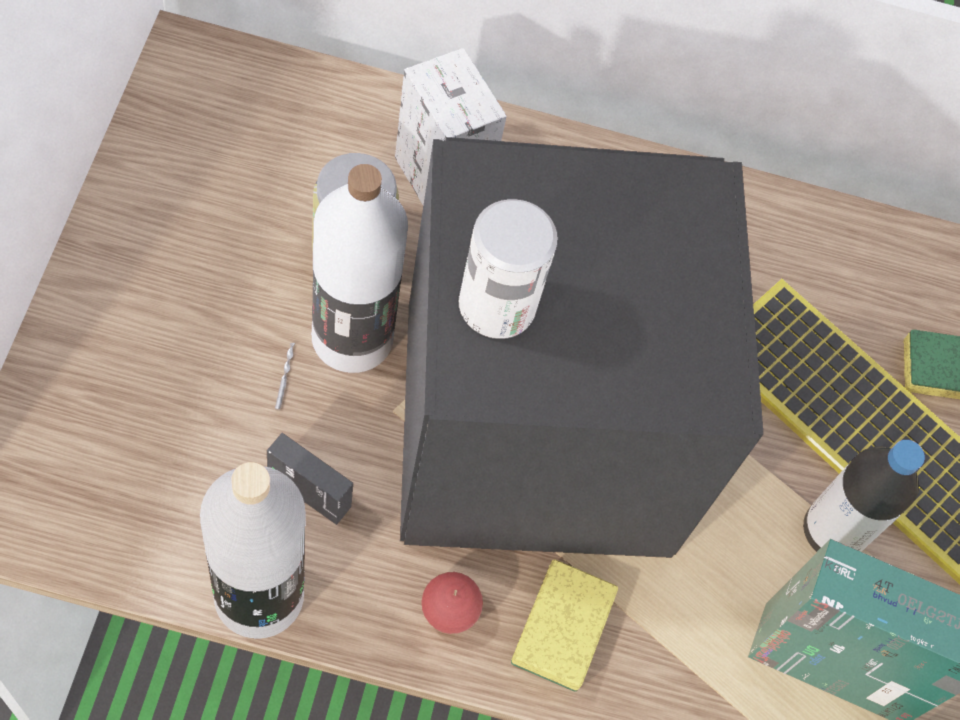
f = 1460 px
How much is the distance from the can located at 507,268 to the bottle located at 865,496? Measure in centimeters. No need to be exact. ~48 cm
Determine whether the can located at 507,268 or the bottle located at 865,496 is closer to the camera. the can
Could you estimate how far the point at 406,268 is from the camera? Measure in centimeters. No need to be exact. ~162 cm
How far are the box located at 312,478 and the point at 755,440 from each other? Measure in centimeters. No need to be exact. ~45 cm
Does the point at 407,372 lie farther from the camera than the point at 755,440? yes
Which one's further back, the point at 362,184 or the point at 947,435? the point at 947,435
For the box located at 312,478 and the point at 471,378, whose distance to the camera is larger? the box located at 312,478
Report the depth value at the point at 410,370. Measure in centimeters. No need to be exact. ~147 cm
